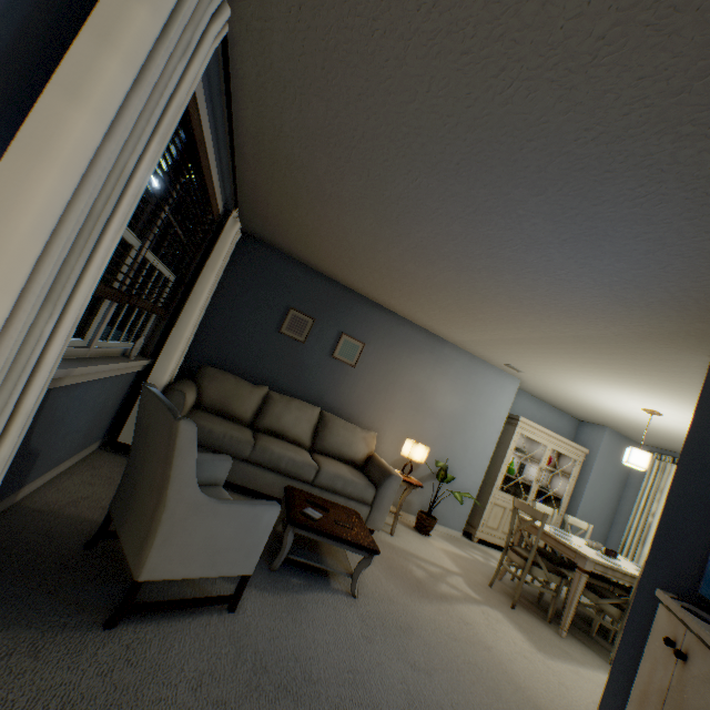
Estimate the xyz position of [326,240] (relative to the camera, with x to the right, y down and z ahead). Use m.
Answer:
(-0.27, -1.10, 3.41)

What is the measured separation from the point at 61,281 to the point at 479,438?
5193 mm

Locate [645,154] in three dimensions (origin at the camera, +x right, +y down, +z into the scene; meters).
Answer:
(1.08, -0.75, 1.33)

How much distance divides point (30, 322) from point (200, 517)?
3.42ft

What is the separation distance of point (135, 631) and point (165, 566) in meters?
0.26

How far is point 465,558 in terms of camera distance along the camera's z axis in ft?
14.2

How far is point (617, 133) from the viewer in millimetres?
1296

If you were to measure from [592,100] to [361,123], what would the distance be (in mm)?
1009

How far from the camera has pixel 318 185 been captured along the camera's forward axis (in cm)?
252

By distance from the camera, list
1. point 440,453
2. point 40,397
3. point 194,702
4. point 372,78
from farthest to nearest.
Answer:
point 440,453
point 372,78
point 194,702
point 40,397

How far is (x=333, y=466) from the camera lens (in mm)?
3678

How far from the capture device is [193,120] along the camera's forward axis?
1823mm

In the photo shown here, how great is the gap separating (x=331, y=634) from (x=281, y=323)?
318 cm

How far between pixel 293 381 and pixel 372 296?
146cm

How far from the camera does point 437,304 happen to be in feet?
12.5

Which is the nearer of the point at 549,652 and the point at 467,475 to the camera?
the point at 549,652

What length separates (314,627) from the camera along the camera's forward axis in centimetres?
196

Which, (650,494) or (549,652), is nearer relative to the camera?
(549,652)

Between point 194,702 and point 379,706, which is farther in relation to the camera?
point 379,706

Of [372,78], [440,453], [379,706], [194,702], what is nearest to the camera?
[194,702]

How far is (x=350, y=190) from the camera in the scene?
2406mm

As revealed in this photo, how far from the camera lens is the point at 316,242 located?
357 centimetres

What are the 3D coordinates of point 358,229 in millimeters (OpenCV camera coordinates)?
(32, -1028, 2898)
